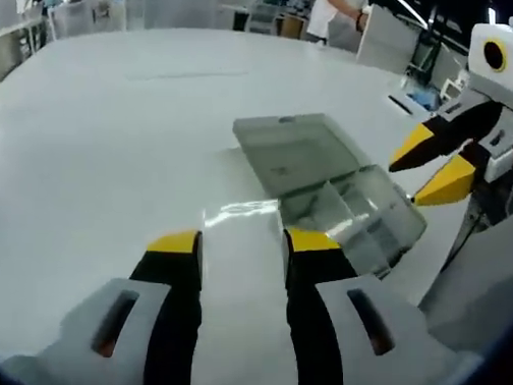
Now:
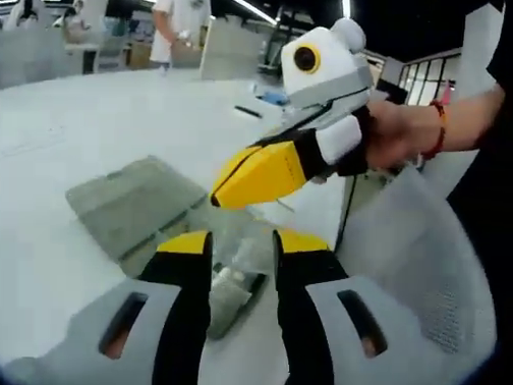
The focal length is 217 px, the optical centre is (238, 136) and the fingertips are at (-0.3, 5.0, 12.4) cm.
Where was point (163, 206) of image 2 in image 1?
[331, 161]
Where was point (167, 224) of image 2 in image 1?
[336, 178]
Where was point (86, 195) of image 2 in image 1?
[254, 129]
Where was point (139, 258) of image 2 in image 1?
[302, 199]
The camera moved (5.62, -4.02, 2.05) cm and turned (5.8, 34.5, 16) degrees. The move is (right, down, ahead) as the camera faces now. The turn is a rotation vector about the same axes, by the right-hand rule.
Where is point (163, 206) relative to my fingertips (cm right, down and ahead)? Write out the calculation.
Match in image 1: (331, 161)
Lens distortion: too large to triangulate
Estimated depth ≈ 25.7 cm
Right of the camera ≈ -9.7 cm
Down from the camera ≈ 8.9 cm
Offset = (right, down, depth) - fingertips = (-9.7, 8.9, 25.7) - (-0.3, 5.0, 12.4) = (-9.4, 3.9, 13.3) cm
Would the fingertips close on that exact spot? no
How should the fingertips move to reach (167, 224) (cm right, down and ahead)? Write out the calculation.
Match in image 1: (336, 178)
Lens distortion: too large to triangulate
Estimated depth ≈ 21.5 cm
Right of the camera ≈ -7.8 cm
Down from the camera ≈ 9.6 cm
Offset = (right, down, depth) - fingertips = (-7.8, 9.6, 21.5) - (-0.3, 5.0, 12.4) = (-7.5, 4.6, 9.1) cm
Would the fingertips close on that exact spot? no
